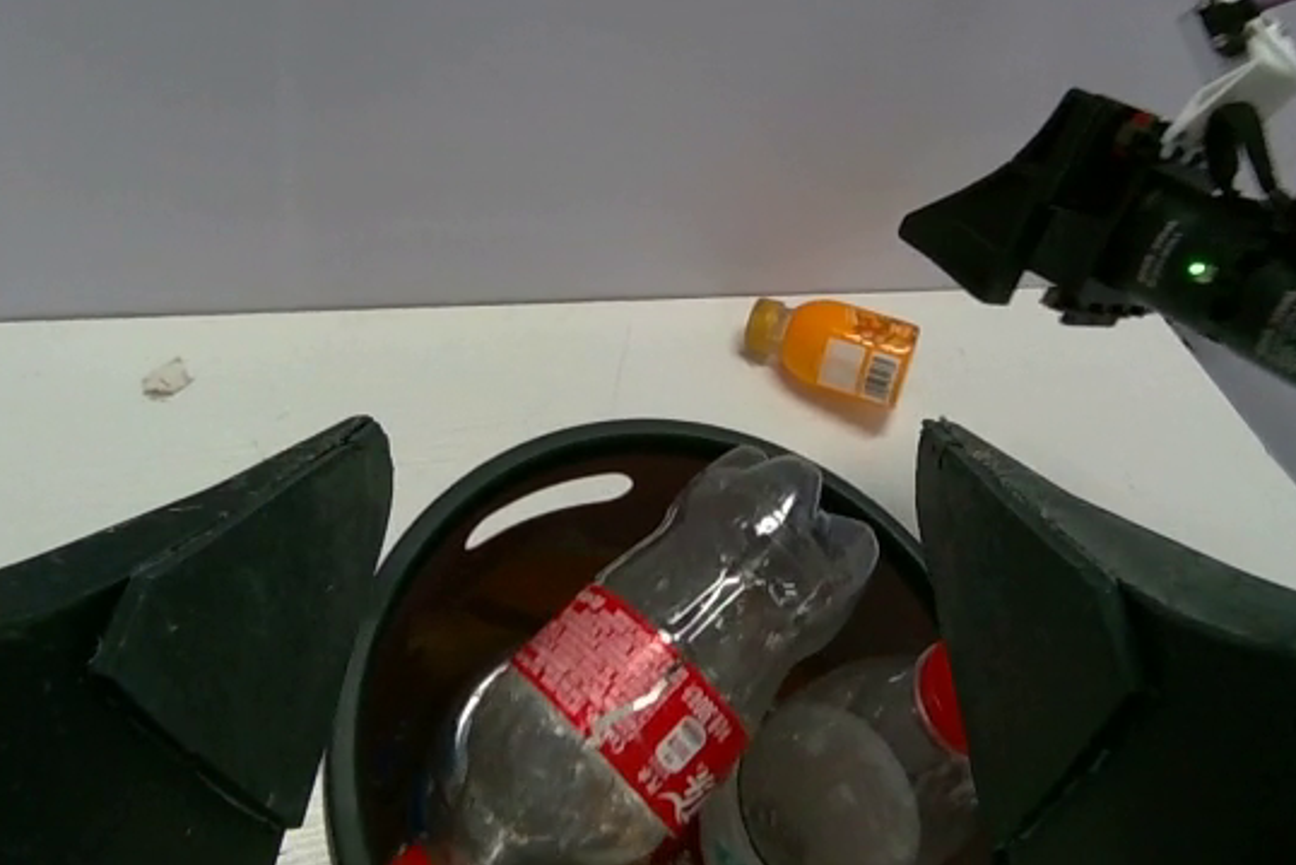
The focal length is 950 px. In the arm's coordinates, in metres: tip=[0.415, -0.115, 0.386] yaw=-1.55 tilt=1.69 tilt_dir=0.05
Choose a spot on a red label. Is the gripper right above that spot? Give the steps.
Red label: at (617, 680)
Spot straight below the gripper: (511, 766)
Error right in the image: about 0.021 m
Error up in the image: about 0.015 m
Image right, in the arm's axes = (cos(yaw), sin(yaw)) = (cos(-1.55), sin(-1.55)) = (0.021, -1.000)
Image up, in the arm's axes = (-sin(yaw), cos(yaw)) = (1.000, 0.021)
Move = error right * image right + error up * image up = 0.021 * (0.021, -1.000) + 0.015 * (1.000, 0.021) = (0.015, -0.021) m
New position = tip + move = (0.415, -0.115) + (0.015, -0.021) = (0.430, -0.136) m
Length of the move = sqrt(0.015^2 + (-0.021)^2) = 0.026 m
Lined up (within 0.02 m)? 0.026 >= 0.02, so no
